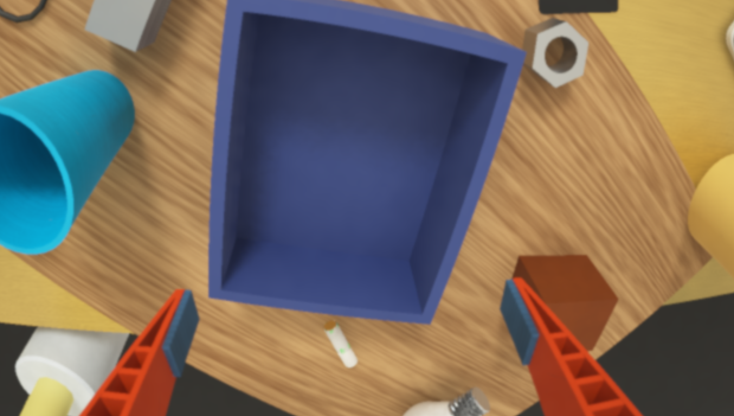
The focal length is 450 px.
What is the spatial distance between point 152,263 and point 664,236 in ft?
1.267

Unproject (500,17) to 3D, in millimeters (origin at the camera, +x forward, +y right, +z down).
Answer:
(223, 72, -102)

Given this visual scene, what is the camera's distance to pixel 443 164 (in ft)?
0.831

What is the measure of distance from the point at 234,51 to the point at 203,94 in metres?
0.070

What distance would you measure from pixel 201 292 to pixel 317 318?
85mm

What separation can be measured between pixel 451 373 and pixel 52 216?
0.318 meters

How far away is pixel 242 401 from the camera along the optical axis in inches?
54.35

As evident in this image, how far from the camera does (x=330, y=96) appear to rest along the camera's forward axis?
9.30 inches

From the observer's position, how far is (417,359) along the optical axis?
1.145 ft

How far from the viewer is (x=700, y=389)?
1699 mm

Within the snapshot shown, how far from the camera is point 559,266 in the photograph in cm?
29.5

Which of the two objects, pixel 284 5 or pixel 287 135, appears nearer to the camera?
pixel 284 5

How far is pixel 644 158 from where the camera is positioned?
10.72 inches

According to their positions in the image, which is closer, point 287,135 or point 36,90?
point 36,90

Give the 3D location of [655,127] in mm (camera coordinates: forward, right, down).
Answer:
(261, 195, -54)

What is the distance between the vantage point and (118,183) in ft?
0.830

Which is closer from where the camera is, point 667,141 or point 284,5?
point 284,5
